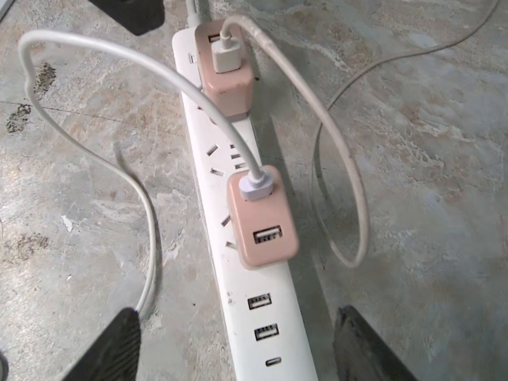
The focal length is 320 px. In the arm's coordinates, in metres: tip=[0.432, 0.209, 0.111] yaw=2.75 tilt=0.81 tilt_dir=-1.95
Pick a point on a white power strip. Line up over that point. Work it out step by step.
White power strip: at (263, 321)
Going straight down, the gripper lands at: (231, 301)
Offset right in the picture ≈ 0.017 m
Offset up in the picture ≈ -0.008 m
Picture right, in the arm's axes = (cos(yaw), sin(yaw)) = (cos(2.75), sin(2.75)) = (-0.924, 0.382)
Picture up, in the arm's axes = (-sin(yaw), cos(yaw)) = (-0.382, -0.924)
Move = offset right · picture right + offset up · picture up = 0.017 · (-0.924, 0.382) + (-0.008) · (-0.382, -0.924) = (-0.013, 0.014) m
Goal = tip + move = (0.432, 0.209) + (-0.013, 0.014) = (0.419, 0.223) m
Length of the move = √((-0.013)² + 0.014²) = 0.019 m
Lined up already (within 0.02 m)? 0.019 < 0.02, so yes
